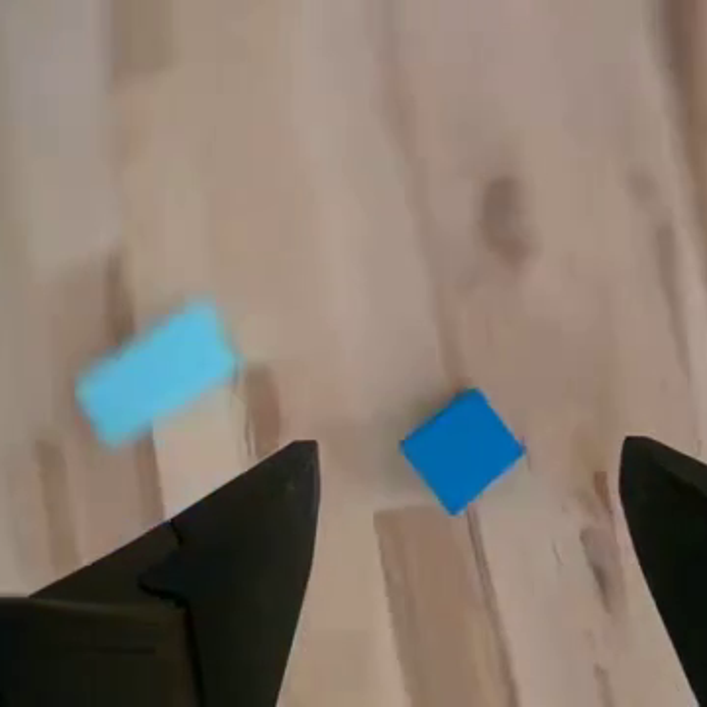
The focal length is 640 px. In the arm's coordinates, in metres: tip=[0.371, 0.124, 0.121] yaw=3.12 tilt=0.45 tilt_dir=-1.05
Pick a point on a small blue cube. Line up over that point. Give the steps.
Small blue cube: pixel (462, 450)
Going straight down, the gripper lands at: (531, 413)
Error right in the image ≈ -0.024 m
Error up in the image ≈ -0.013 m
Image right, in the arm's axes = (cos(yaw), sin(yaw)) = (cos(3.12), sin(3.12)) = (-1.000, 0.022)
Image up, in the arm's axes = (-sin(yaw), cos(yaw)) = (-0.022, -1.000)
Move = error right * image right + error up * image up = -0.024 * (-1.000, 0.022) + (-0.013) * (-0.022, -1.000) = (0.024, 0.012) m
Goal = tip + move = (0.371, 0.124) + (0.024, 0.012) = (0.395, 0.136) m
Distance to move = sqrt(0.024^2 + 0.012^2) = 0.027 m
Already lined up (within 0.02 m)? 0.027 >= 0.02, so no
